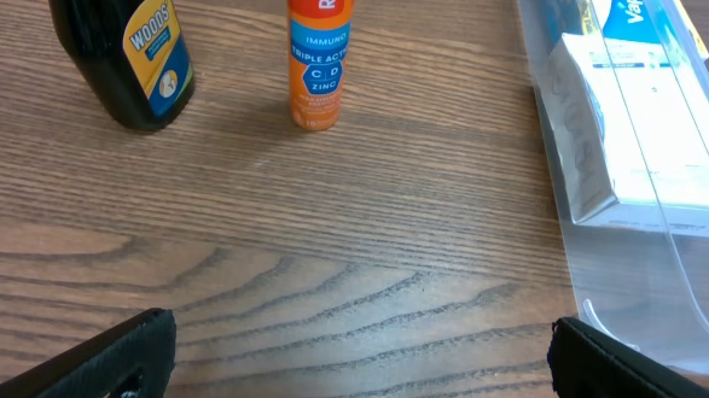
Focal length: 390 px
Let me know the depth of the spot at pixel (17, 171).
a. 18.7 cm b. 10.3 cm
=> a.
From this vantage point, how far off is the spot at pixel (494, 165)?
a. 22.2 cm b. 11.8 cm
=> a.
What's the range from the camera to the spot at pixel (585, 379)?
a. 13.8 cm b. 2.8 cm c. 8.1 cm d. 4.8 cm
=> c.
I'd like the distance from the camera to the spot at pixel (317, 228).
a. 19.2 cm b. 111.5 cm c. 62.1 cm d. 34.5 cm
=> a.
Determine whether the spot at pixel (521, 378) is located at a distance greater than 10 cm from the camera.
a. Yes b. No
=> a.
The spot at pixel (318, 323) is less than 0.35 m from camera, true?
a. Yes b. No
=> a.
